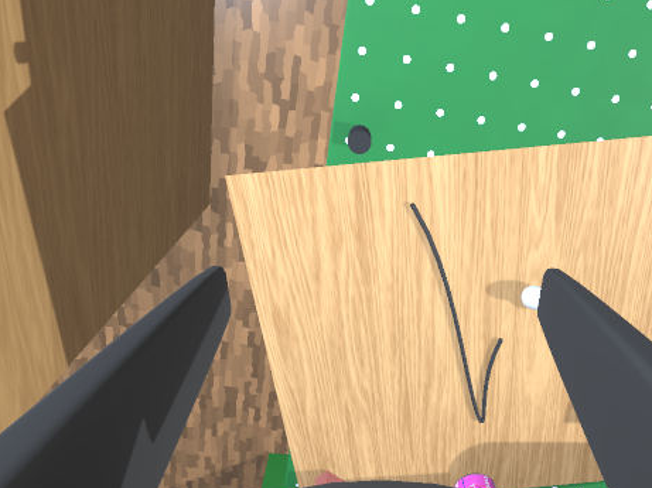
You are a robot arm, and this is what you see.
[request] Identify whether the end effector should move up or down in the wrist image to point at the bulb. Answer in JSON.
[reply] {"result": "down"}
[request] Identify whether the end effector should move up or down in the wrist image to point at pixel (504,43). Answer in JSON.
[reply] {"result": "up"}
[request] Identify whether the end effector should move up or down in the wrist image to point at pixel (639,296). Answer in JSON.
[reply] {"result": "down"}
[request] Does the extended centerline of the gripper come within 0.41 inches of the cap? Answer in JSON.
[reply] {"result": false}
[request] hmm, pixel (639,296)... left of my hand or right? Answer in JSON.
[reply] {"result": "right"}
